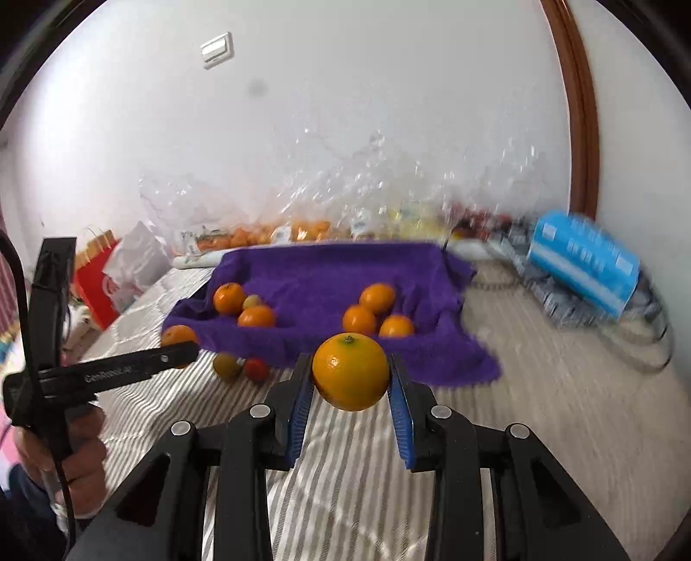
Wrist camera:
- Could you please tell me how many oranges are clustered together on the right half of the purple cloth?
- There are three oranges clustered there.
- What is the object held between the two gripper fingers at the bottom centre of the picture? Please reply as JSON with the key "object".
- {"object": "orange"}
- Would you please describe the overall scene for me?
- A table or bed-like surface with a striped cover has a purple cloth spread on it, with several pieces of fruit resting on and around the cloth. Clear plastic bags of fruit sit behind it against a white wall, and a blue package lies to the right. A black gripper is in the foreground, and a person's hand is holding another device at the left.
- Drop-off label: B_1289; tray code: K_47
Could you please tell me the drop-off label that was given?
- The drop-off label is B_1289.
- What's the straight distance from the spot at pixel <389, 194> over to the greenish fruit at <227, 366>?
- approximately 370 mm
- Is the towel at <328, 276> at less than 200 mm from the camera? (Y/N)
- N
